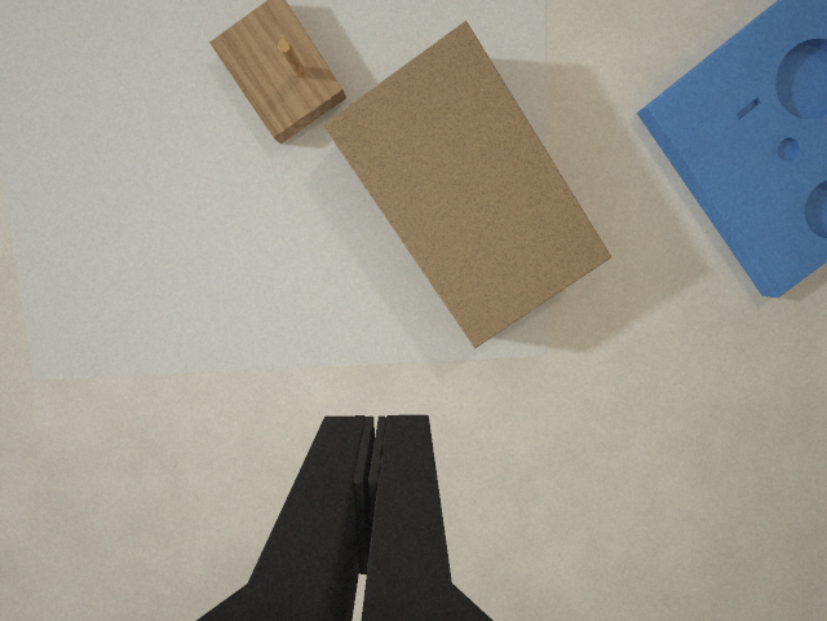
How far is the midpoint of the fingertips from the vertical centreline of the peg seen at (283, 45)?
0.173 m
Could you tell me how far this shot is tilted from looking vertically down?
8°
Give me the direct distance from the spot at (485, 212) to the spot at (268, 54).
0.177 m
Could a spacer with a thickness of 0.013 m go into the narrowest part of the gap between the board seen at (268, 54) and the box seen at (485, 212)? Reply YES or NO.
YES
